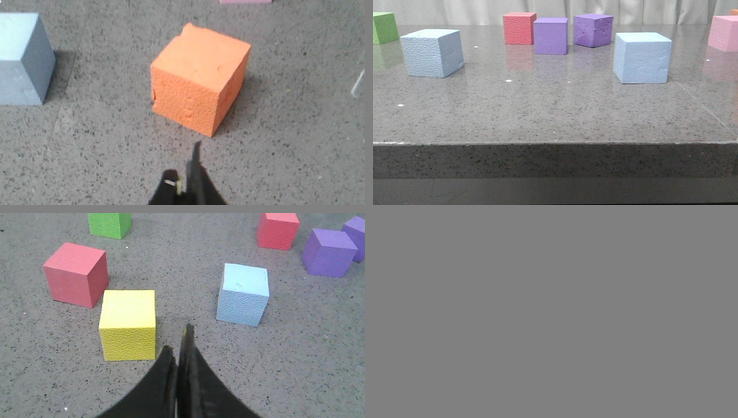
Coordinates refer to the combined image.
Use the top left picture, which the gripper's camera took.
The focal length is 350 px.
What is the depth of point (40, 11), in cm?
40.5
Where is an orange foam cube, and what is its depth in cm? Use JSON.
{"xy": [199, 85], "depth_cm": 25.7}
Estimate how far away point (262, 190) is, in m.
0.269
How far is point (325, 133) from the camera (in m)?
0.303
